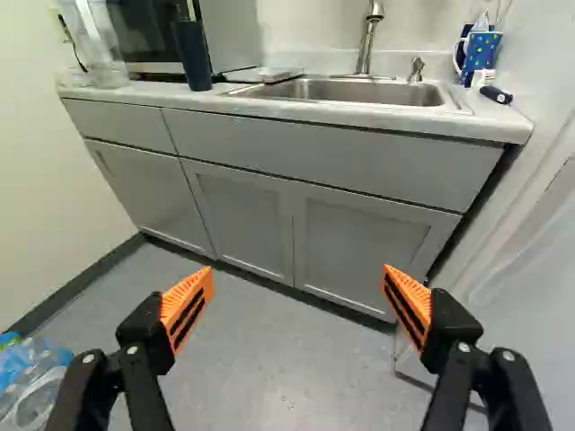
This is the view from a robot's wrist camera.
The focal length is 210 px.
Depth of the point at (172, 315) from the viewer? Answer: approximately 0.125 metres
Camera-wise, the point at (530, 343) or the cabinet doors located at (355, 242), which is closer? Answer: the point at (530, 343)
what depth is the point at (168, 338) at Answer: approximately 0.119 metres
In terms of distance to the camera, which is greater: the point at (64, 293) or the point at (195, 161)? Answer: the point at (64, 293)
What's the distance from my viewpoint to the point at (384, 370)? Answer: approximately 0.779 metres
